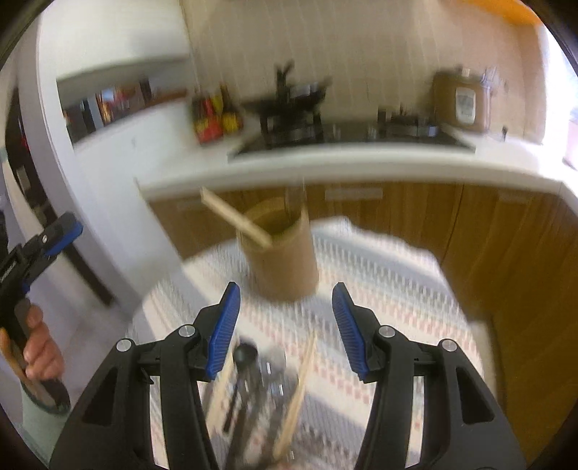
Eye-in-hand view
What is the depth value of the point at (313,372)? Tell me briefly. Around 9.5 inches.
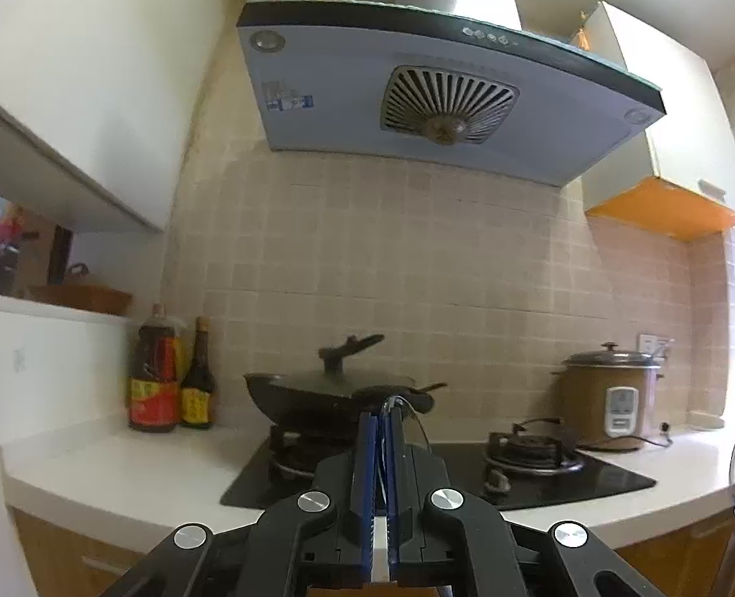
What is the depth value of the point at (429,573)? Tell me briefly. Around 2.5 inches.
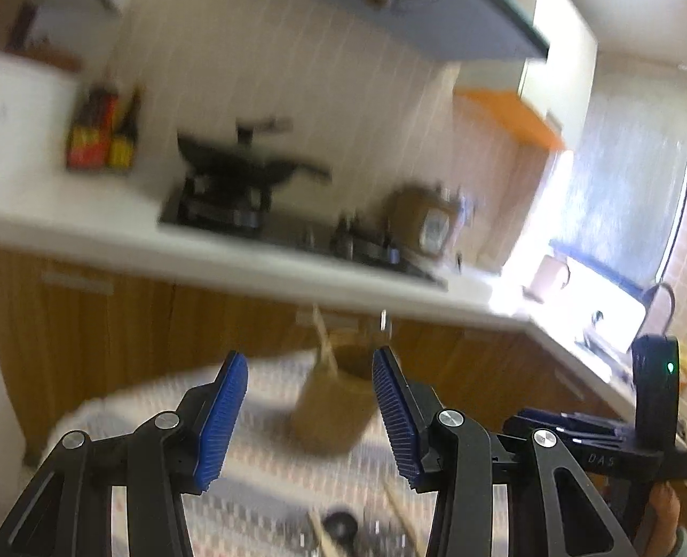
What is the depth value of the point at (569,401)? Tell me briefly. Around 31.6 inches.
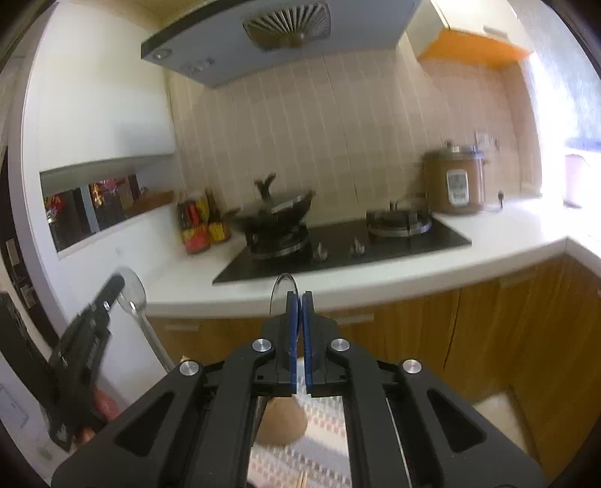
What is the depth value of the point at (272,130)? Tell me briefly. Around 36.8 inches.
